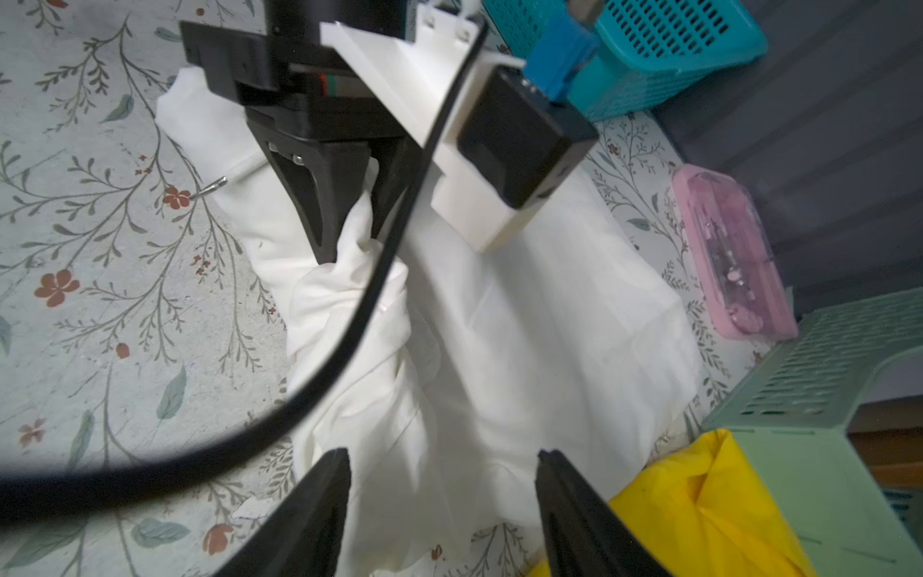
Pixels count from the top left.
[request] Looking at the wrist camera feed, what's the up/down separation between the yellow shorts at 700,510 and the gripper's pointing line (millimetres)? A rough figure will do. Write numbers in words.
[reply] down one hundred sixty-seven millimetres
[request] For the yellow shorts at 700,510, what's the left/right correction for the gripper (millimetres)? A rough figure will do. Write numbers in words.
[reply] right one hundred ninety-one millimetres
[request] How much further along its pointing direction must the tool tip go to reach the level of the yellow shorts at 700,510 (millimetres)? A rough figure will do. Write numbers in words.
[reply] eighty-seven millimetres
